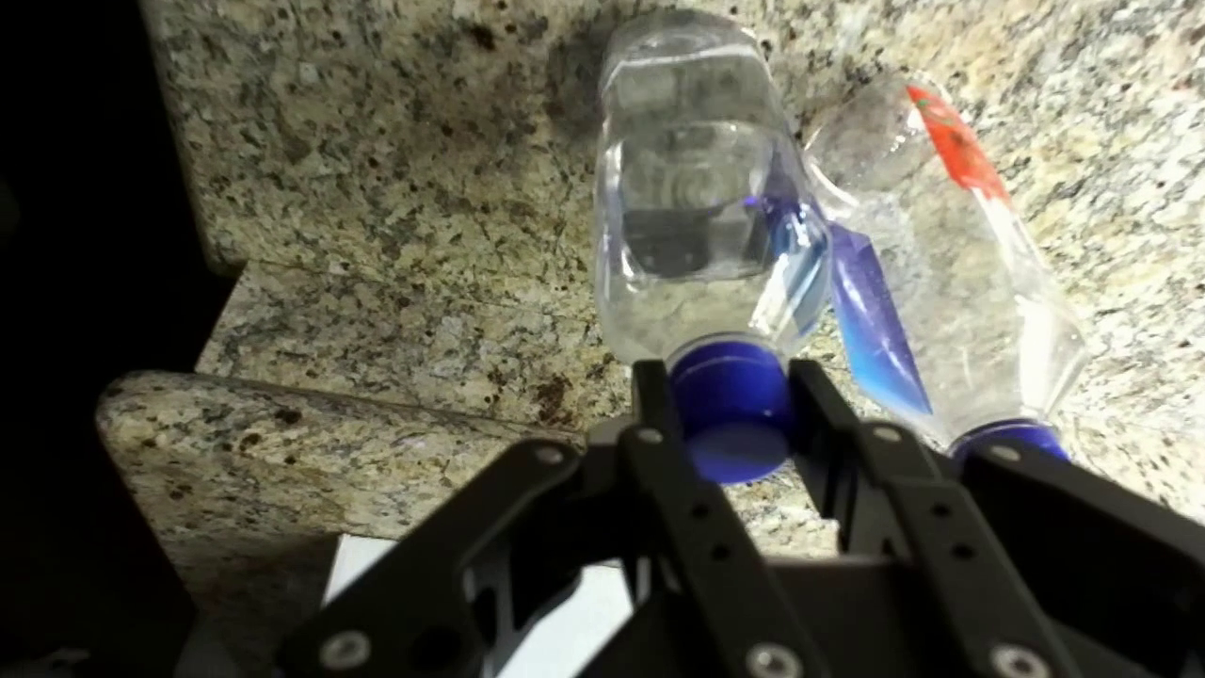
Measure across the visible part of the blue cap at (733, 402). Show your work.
True size ~ 3.4 cm
Opposite edges: (717, 342), (754, 479)
Size in pixels = sqrt((754 - 717)**2 + (479 - 342)**2) = 142 px
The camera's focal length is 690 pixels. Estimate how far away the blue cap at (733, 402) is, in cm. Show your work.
Depth = focal length * true size / size in pixels = 690 * 3.4 / 142 = 16.5 cm
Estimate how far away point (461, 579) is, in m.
0.090
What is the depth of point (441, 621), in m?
0.084
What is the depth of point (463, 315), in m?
0.383
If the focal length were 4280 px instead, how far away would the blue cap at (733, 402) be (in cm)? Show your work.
Depth = focal length * true size / size in pixels = 4280 * 3.4 / 142 = 102.5 cm
